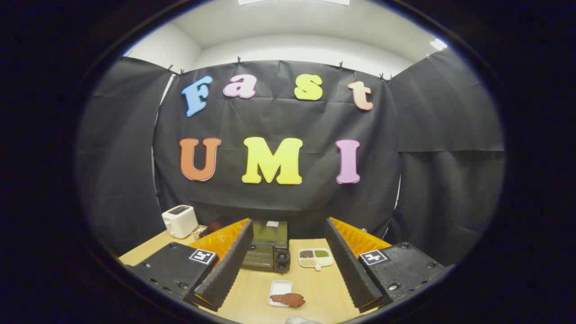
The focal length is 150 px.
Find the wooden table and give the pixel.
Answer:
[252, 292]

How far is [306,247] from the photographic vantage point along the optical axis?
63.6cm

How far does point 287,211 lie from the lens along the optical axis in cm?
79.2

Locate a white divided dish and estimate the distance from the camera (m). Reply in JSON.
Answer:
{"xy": [316, 258], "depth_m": 0.526}

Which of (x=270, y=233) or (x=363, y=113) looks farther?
(x=363, y=113)

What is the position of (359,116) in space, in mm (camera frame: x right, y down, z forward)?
(454, -370, 853)

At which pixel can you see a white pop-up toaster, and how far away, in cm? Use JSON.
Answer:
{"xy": [179, 220], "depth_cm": 50.9}

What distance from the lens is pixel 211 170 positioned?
0.784m

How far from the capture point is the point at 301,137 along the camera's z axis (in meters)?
0.845

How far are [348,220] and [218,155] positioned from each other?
935 mm

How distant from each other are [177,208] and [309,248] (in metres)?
0.789

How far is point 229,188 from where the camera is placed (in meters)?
0.787

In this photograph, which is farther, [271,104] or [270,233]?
[271,104]

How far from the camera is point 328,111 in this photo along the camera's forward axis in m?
0.849

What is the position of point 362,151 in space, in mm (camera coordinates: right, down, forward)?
(444, -95, 830)

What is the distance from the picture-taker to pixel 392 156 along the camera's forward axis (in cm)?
85.2

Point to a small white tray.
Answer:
(279, 288)

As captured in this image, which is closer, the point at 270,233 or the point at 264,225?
the point at 270,233

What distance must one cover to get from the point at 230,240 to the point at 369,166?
36.25 inches

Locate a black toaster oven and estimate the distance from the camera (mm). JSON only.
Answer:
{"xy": [266, 252], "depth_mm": 390}

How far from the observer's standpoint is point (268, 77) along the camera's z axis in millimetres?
835

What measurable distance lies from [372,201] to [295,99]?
0.914 metres
